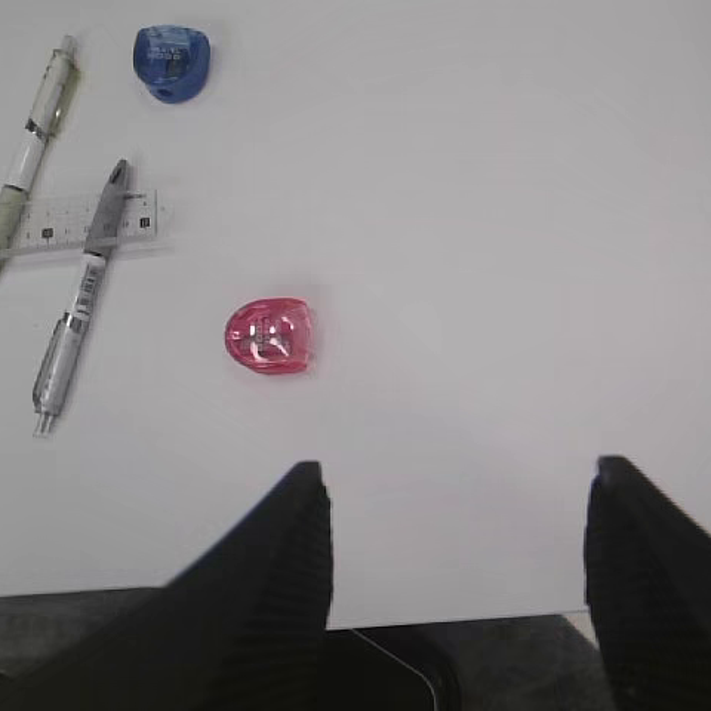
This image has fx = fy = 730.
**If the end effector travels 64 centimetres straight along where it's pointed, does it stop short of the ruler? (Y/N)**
N

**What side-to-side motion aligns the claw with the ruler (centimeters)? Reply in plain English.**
About 20.4 centimetres left, I think.

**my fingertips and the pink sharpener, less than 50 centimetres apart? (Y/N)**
Y

